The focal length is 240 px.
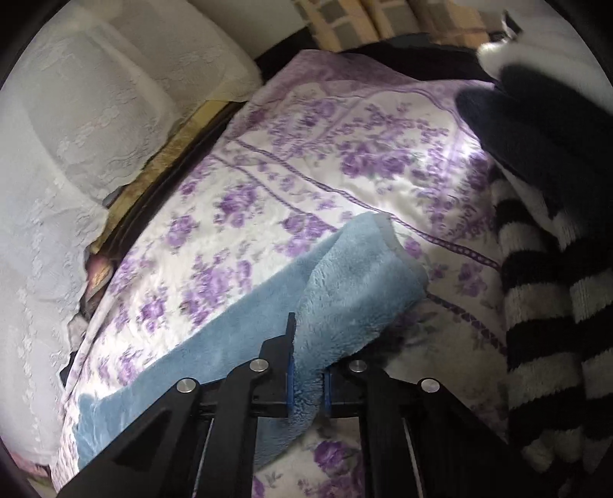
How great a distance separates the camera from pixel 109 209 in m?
0.326

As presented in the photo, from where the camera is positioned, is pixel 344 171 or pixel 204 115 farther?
pixel 204 115

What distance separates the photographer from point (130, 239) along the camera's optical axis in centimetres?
38.1

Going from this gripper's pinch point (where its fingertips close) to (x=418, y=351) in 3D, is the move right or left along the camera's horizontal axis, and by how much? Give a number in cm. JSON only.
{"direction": "right", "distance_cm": 4.8}

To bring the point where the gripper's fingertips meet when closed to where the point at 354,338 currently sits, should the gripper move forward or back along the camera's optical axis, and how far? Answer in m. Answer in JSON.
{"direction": "back", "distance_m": 0.047}

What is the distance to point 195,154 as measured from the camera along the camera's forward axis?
1.339ft

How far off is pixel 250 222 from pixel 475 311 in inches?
7.77

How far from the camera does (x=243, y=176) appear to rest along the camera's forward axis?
23.9 cm

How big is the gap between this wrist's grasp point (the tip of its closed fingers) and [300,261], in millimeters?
44

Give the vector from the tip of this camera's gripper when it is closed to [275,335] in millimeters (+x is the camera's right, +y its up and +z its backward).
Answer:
(-20, -7, -2)

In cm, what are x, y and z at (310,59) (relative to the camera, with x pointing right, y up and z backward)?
(0.5, 32.0, -27.5)

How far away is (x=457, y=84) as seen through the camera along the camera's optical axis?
6.15 inches

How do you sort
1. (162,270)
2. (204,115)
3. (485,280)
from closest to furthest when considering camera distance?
(485,280)
(162,270)
(204,115)

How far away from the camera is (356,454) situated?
7.8 centimetres

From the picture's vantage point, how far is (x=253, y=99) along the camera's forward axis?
0.993 ft

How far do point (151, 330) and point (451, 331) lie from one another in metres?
0.277

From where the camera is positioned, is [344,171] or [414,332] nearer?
[414,332]

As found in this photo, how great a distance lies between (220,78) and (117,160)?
10.85 inches

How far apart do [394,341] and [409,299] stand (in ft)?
0.090

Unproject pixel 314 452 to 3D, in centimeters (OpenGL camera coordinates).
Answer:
(0.3, -9.3, -8.6)

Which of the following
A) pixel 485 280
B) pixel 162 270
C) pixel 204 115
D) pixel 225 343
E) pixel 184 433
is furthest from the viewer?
pixel 204 115

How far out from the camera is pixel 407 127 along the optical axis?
17.6cm

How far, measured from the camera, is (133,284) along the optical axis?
0.239 meters

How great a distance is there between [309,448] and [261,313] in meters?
0.087

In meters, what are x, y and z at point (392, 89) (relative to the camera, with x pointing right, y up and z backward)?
(0.091, 0.185, -0.193)

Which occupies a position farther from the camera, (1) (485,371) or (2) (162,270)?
(2) (162,270)

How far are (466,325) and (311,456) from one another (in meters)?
0.096
